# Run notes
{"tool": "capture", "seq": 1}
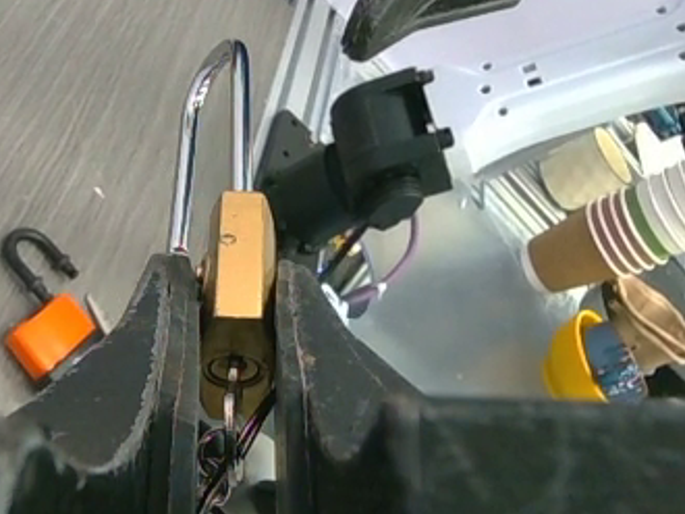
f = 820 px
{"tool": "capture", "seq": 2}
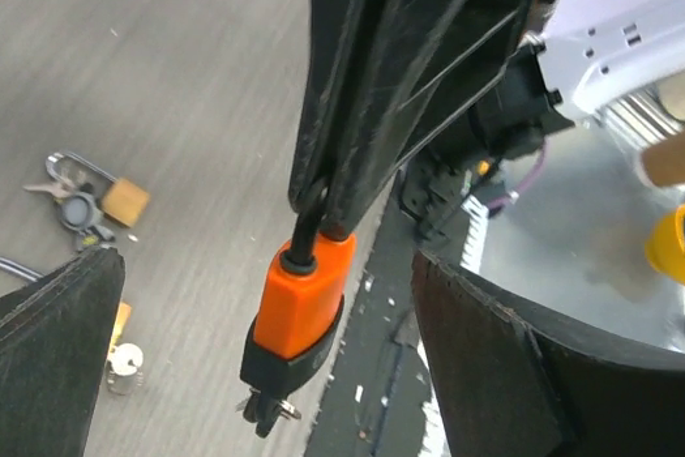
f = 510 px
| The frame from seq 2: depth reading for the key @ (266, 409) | 16 cm |
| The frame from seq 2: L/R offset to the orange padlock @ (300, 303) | 1 cm right |
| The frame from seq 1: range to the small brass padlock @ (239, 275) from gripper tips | 3 cm |
